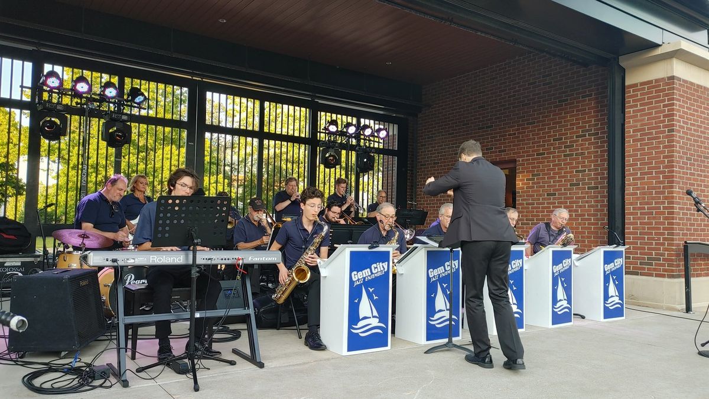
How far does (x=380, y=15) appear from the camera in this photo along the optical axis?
27.0 feet

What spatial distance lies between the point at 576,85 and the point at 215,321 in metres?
7.30

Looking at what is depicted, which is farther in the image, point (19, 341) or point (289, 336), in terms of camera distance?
point (289, 336)

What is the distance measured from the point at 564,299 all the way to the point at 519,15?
369 centimetres

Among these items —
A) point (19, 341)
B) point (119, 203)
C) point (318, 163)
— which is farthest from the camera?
point (318, 163)

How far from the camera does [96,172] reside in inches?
364

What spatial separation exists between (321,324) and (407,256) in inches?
42.3

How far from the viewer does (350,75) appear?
11211mm

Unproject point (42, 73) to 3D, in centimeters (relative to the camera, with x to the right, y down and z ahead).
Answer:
(-502, -203, 820)

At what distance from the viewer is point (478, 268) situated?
409 centimetres

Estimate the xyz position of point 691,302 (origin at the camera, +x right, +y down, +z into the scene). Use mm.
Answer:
(4888, 1491, 7406)

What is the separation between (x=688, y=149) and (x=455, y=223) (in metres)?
5.57

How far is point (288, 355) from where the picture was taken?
441cm

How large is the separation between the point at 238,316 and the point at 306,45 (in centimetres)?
568

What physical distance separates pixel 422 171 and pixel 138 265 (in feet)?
30.7

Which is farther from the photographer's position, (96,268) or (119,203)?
(119,203)

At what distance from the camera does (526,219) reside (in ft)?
31.8

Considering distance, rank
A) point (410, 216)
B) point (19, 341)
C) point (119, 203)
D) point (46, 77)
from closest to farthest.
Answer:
1. point (19, 341)
2. point (119, 203)
3. point (46, 77)
4. point (410, 216)

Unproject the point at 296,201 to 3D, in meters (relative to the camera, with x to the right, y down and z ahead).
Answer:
(-0.96, 0.03, 8.41)

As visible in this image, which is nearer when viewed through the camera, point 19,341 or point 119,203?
point 19,341

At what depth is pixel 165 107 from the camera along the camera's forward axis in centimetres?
942

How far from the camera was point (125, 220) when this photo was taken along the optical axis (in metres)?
6.29

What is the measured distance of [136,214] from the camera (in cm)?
702
